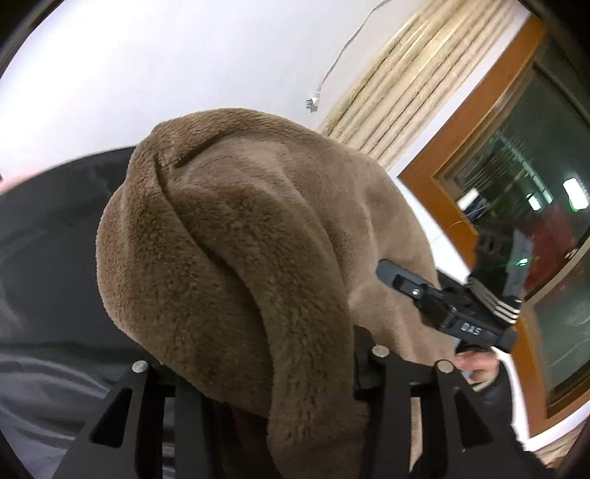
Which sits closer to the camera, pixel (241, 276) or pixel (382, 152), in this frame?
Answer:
pixel (241, 276)
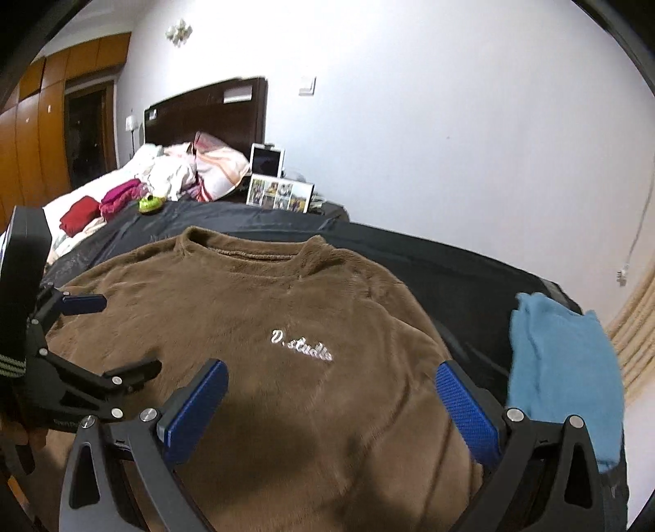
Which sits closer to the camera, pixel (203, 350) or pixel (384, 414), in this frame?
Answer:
pixel (384, 414)
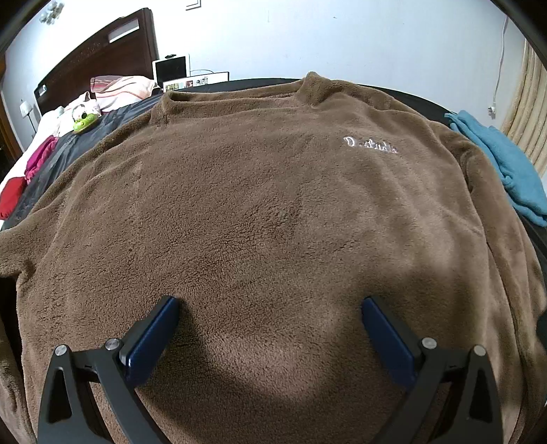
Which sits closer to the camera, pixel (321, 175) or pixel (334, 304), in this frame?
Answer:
pixel (334, 304)
